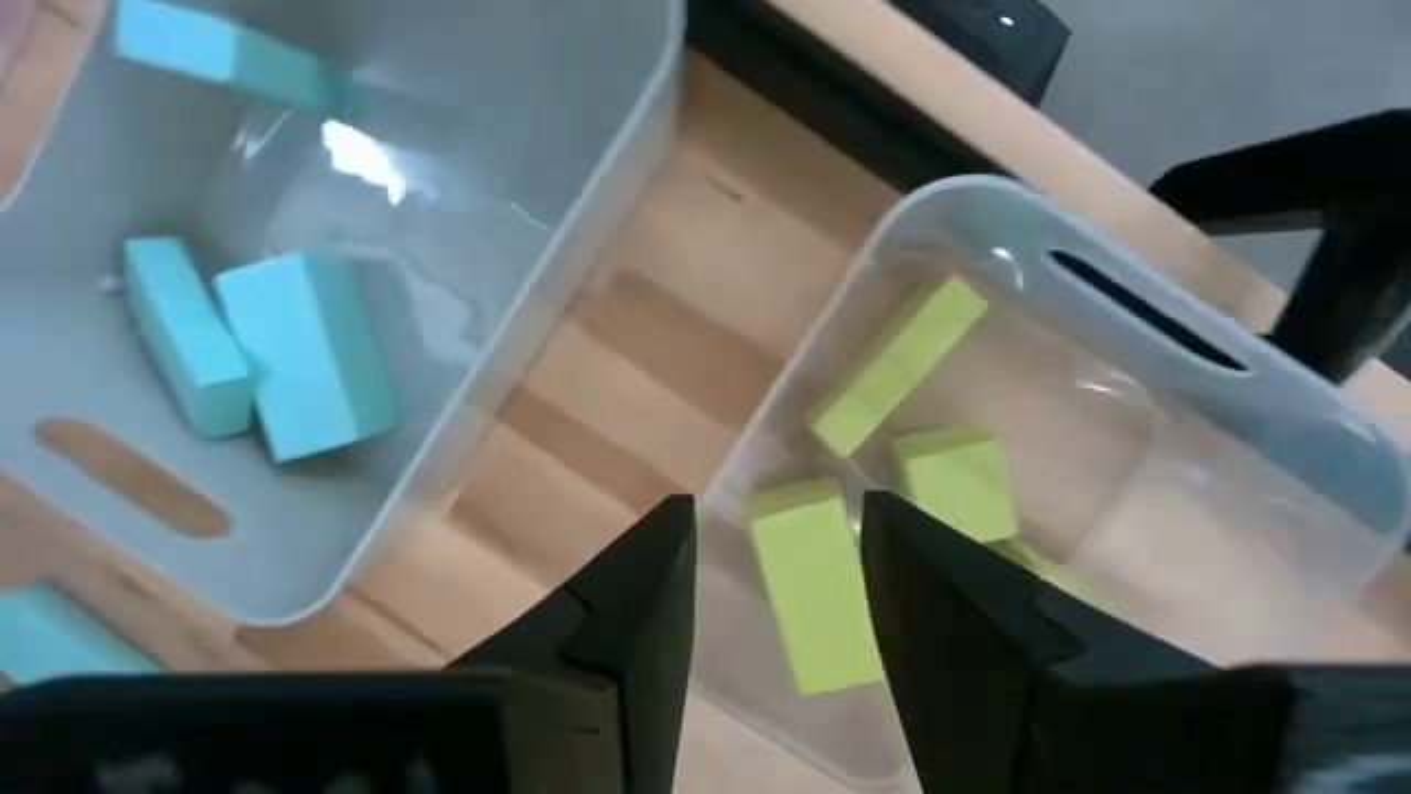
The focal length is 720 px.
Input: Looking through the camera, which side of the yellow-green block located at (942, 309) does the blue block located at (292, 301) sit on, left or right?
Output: Left.
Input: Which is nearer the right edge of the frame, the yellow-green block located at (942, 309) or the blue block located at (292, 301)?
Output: The yellow-green block.
